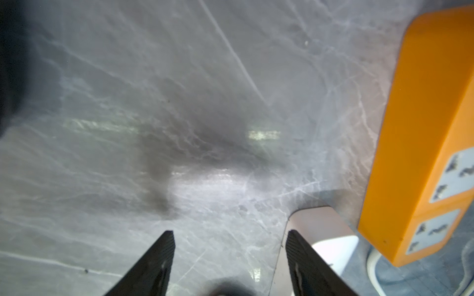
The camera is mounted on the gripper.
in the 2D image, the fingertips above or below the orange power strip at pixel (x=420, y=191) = Below
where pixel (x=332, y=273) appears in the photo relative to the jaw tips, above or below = Below
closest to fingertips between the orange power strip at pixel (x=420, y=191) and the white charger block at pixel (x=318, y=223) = The white charger block
